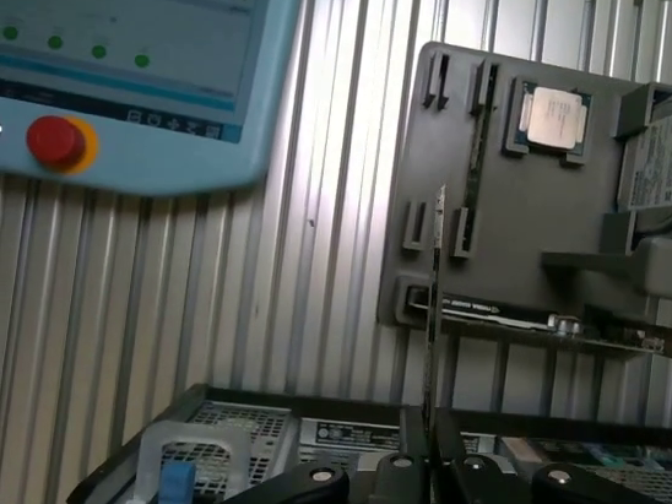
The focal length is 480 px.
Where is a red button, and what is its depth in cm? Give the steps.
Location: (55, 141)
Endpoints: (56, 117), (56, 167)
Size in the image = 167 − 117 = 50 px
Actual size ≈ 3.1 cm
Distance from the camera = focal length × actual size / size in the image = 480 × 3.1 / 50 = 29.8 cm
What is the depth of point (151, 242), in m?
0.354
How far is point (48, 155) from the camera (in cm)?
29.2
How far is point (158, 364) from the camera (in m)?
0.352
